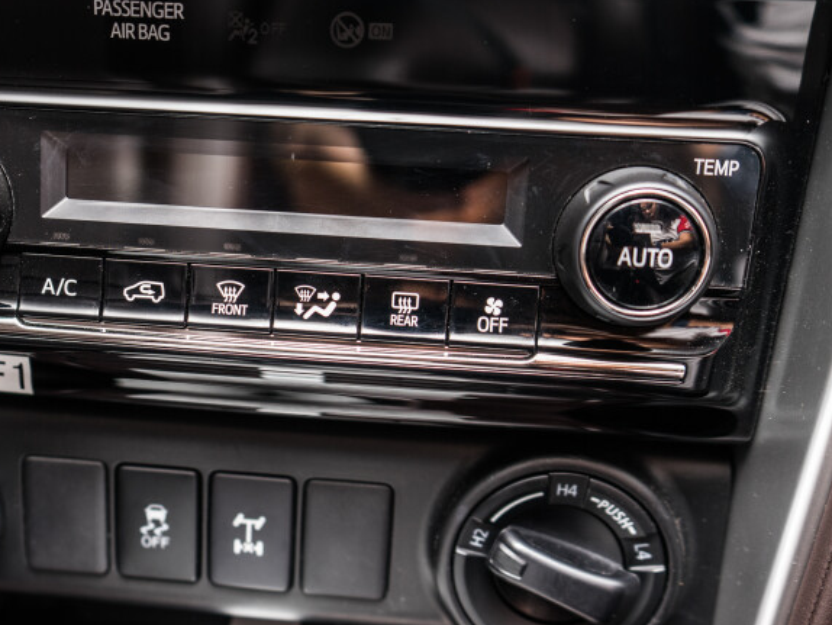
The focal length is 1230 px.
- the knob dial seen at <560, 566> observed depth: 31 cm
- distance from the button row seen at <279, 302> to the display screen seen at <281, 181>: 3 cm
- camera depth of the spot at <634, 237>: 28 cm
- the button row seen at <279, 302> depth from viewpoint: 30 cm
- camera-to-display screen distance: 30 cm
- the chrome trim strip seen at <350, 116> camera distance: 29 cm
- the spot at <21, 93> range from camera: 30 cm
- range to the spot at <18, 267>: 31 cm
